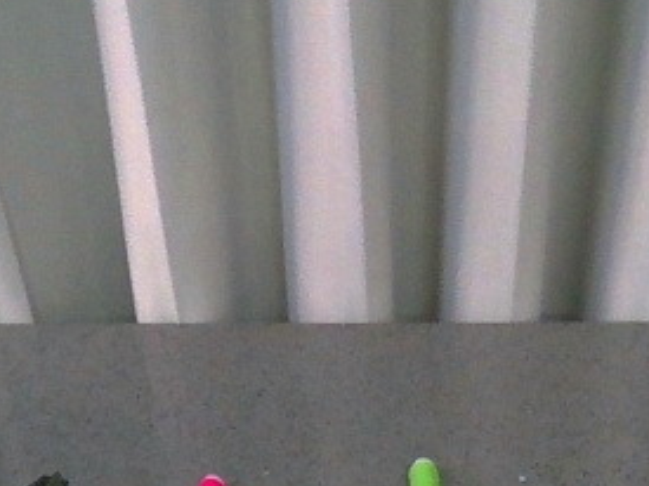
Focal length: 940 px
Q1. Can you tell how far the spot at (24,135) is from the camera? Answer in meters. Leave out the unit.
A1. 0.643

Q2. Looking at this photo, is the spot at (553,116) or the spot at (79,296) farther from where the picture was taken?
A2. spot at (79,296)

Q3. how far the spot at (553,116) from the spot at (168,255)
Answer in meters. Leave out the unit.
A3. 0.271

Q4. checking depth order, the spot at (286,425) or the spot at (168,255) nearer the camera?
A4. spot at (286,425)

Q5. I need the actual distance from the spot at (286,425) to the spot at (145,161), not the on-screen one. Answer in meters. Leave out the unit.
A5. 0.193

